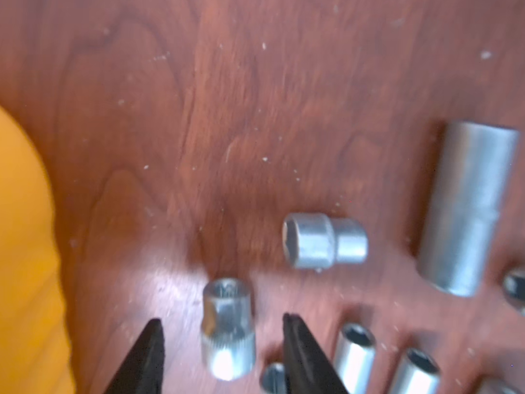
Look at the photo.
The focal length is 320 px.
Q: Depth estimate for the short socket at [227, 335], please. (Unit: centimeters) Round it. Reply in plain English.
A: Its depth is about 10 cm.
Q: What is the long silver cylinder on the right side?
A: It looks like a long metal socket, the kind used with a ratchet.
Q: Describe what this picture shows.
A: Several silver sockets of different lengths are scattered on a reddish-brown wood-look surface, with a yellow-orange object at the left and two dark gripper fingers at the bottom.
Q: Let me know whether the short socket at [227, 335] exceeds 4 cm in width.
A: No
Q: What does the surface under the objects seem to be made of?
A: It seems to be wood or something with a wood-grain finish.
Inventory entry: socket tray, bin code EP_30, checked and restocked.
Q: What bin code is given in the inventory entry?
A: The bin code is EP_30.
